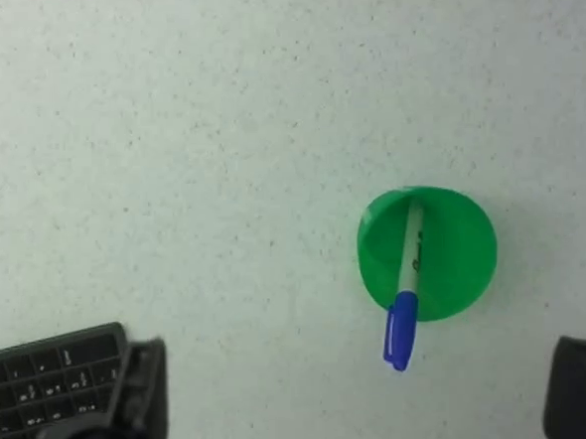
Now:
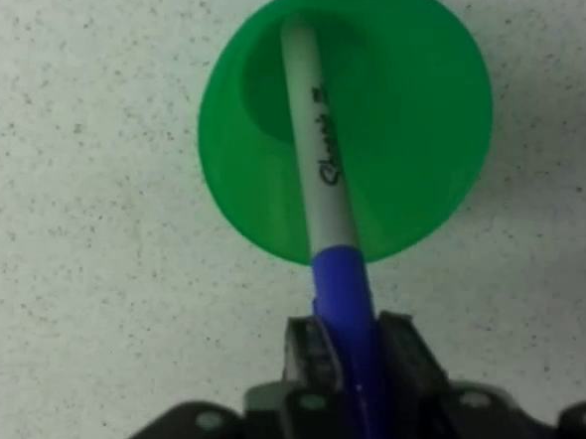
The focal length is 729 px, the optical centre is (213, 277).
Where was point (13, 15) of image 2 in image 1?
[250, 182]
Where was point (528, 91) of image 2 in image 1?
[518, 247]
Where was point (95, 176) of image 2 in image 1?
[276, 269]
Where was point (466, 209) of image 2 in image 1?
[482, 309]
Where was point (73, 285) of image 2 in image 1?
[250, 332]
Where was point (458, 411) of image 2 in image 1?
on the gripper
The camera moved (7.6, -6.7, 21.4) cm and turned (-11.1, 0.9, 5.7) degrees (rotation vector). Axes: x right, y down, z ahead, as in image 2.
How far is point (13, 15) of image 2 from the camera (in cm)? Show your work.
Same point in image 1: (250, 182)
Lens distortion: small
Without the rotation = (250, 182) rotated by (11.1, -0.9, -5.7) degrees = (223, 30)
Disparity in x = 223 - 13 = 210 px
Pixels from centre = 223 - 213 = 10 px
Depth = (focal length * move right - pixels from centre * move ahead) / disparity = (729 * 7.6 - 10 * 21.4) / 210 = (5540.4 - 214) / 210 = 5326.4 / 210 = 25.4 cm
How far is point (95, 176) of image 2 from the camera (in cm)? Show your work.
Same point in image 1: (276, 269)
Lens distortion: small
Without the rotation = (276, 269) rotated by (11.1, -0.9, -5.7) degrees = (257, 120)
Disparity in x = 257 - 95 = 162 px
Pixels from centre = 257 - 213 = 44 px
Depth = (focal length * move right - pixels from centre * move ahead) / disparity = (729 * 7.6 - 44 * 21.4) / 162 = (5540.4 - 941.6) / 162 = 4598.8 / 162 = 28.4 cm
